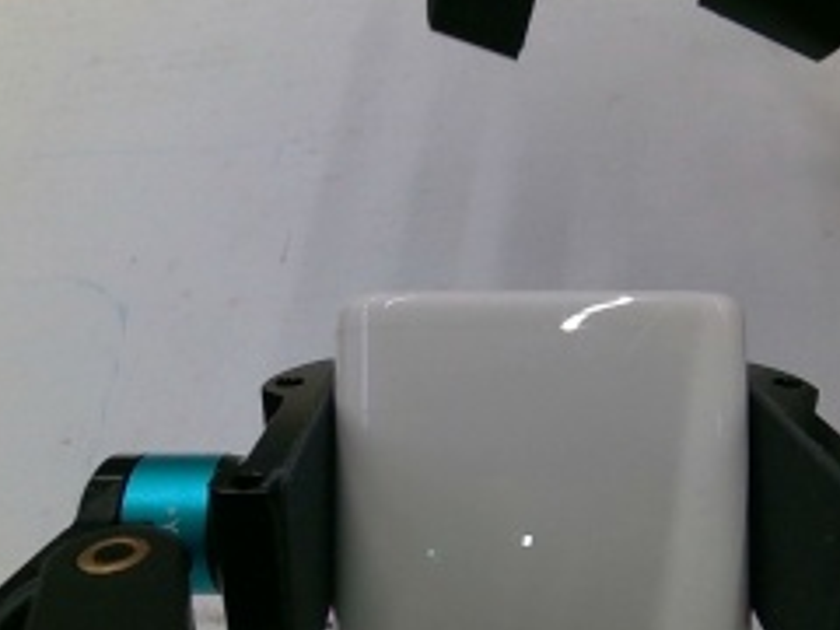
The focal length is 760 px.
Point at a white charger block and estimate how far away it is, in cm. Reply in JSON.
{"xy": [547, 603], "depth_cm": 7.5}
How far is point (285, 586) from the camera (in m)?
0.065
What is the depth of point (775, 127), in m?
0.316
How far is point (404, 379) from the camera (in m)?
0.076
